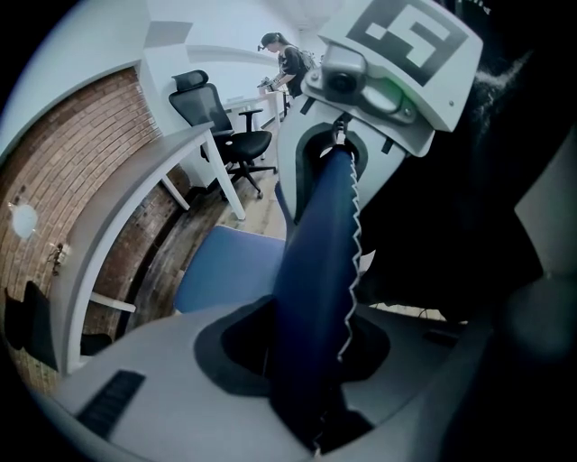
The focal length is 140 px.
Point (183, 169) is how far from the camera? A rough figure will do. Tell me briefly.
Estimated at 43 inches.

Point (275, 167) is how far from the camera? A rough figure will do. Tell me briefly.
Estimated at 55 inches.

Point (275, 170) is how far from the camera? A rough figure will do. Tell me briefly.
Estimated at 57 inches.

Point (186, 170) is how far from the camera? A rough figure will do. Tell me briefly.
Estimated at 43 inches.

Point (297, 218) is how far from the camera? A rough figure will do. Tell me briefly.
Estimated at 5 inches.

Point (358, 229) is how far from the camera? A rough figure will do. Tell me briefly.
Estimated at 3 inches.

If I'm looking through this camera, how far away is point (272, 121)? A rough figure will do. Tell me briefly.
It's 103 inches away.

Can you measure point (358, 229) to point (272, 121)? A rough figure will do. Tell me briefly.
~142 inches

